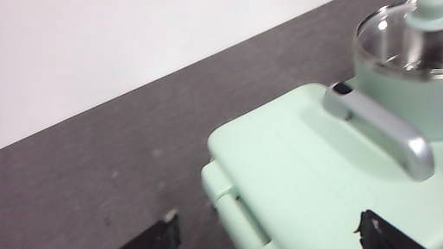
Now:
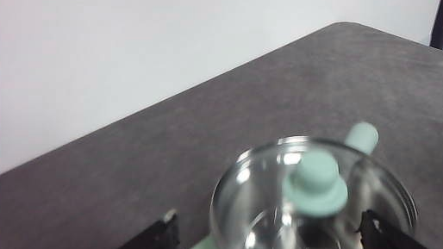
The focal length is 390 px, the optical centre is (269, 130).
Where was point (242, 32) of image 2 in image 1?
out of view
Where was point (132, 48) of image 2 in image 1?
out of view
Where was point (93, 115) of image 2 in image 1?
[259, 20]
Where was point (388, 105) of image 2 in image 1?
out of view
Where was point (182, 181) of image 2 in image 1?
[327, 61]
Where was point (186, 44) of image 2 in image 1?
out of view
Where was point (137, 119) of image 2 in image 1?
[290, 24]
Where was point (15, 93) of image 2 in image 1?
out of view
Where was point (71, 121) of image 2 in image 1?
[245, 24]
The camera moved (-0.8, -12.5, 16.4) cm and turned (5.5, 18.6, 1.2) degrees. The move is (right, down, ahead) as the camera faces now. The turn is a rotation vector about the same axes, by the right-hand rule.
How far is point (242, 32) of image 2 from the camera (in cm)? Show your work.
In image 1: out of view, so can't triangulate
Depth by eye: about 77.5 cm
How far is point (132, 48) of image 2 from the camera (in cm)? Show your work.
In image 1: out of view, so can't triangulate
Depth by eye: about 61.4 cm
